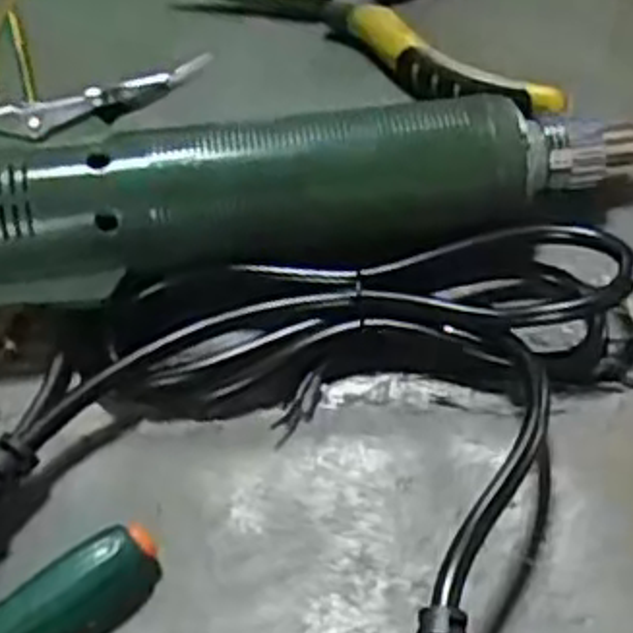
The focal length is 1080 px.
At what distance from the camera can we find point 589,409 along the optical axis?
0.305 m

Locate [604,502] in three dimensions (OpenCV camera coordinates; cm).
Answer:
(7.9, 5.1, 29.0)

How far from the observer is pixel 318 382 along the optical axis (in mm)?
311

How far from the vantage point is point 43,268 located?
30.9cm

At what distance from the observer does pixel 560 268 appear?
0.326 metres

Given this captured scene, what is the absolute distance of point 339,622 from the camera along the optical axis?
0.277 metres

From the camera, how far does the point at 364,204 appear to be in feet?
1.047

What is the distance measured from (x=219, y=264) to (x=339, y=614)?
4.15 inches

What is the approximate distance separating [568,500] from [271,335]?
0.095 m

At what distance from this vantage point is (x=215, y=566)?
0.949 ft

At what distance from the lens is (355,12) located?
1.269 feet

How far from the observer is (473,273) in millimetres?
322

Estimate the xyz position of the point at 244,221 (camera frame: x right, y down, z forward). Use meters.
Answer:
(-0.020, -0.027, 0.318)

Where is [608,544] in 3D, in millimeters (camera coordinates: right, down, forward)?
(78, 61, 283)
